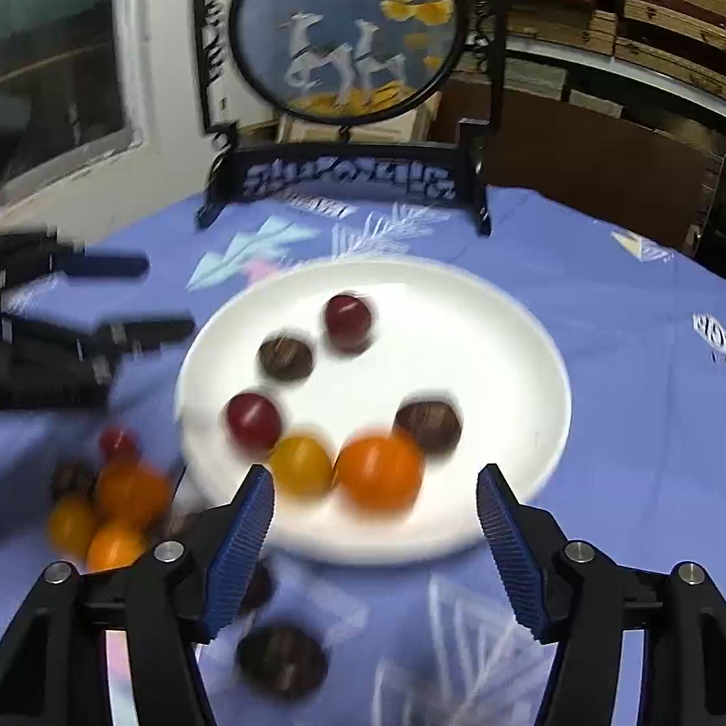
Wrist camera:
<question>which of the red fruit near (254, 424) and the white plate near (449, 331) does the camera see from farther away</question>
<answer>The white plate is deeper.</answer>
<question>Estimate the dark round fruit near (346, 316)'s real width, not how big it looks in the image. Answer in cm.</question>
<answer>3.3 cm, roughly.</answer>
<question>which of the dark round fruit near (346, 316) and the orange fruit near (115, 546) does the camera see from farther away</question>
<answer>The dark round fruit, it's more distant.</answer>
